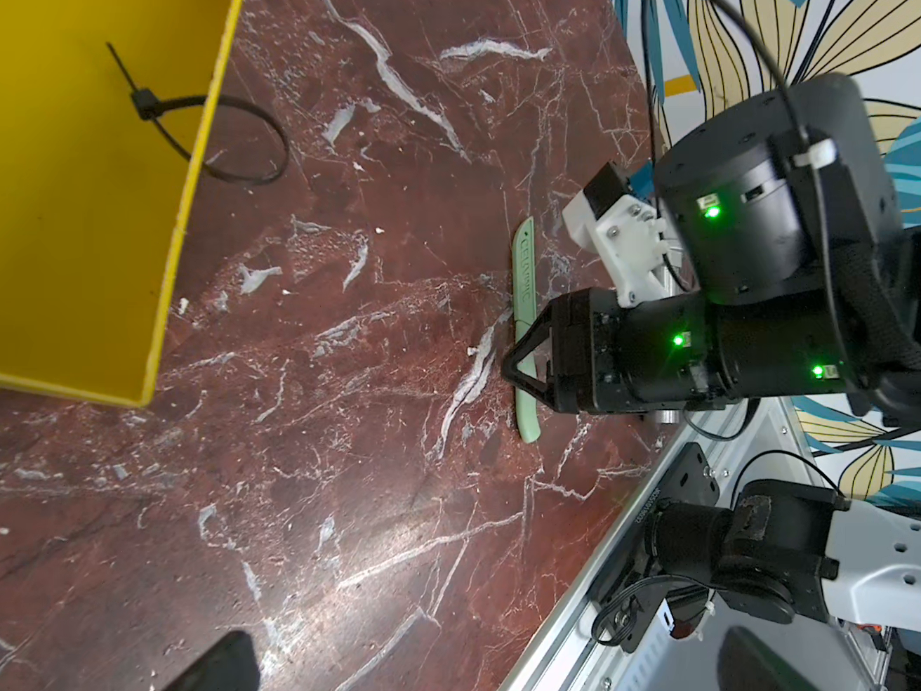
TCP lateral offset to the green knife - Right: 0.033 m
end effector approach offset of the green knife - 0.306 m
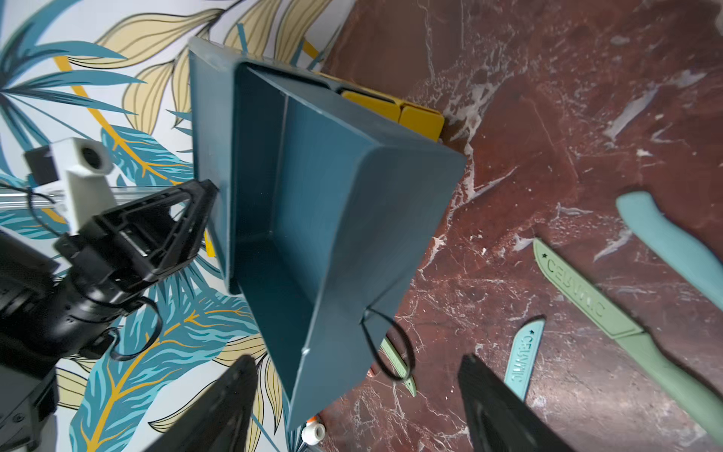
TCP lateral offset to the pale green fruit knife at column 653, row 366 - Right: 0.213 m
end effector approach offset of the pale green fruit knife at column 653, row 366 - 0.059 m
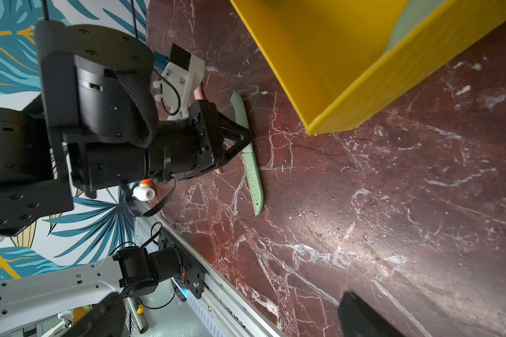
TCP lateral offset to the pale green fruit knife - Right: 0.033 m
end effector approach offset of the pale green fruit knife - 0.226 m
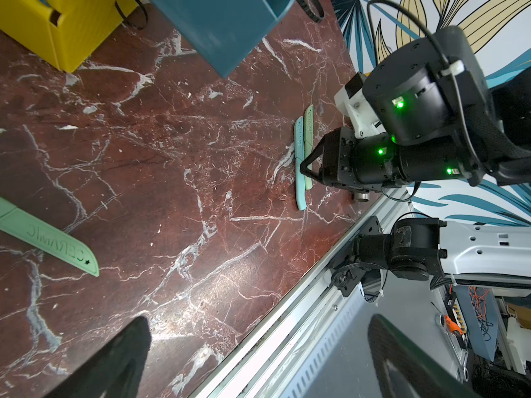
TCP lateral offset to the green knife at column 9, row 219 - Left: 0.208 m
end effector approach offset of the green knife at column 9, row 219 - 0.096 m
